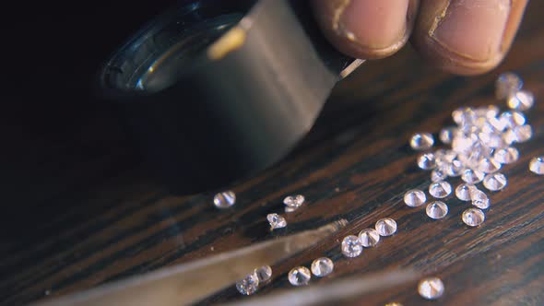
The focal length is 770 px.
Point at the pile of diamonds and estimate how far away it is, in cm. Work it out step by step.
Location: (474, 152)
Endpoints: (428, 215), (522, 82)
Size in the image = √((522 - 428)² + (215 - 82)²) = 163 px
Physical size ≈ 2.3 cm
Depth = focal length × physical size / size in the image = 770 × 2.3 / 163 = 10.9 cm
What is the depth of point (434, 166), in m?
0.106
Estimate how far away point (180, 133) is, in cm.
8.8
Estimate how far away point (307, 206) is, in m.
0.104
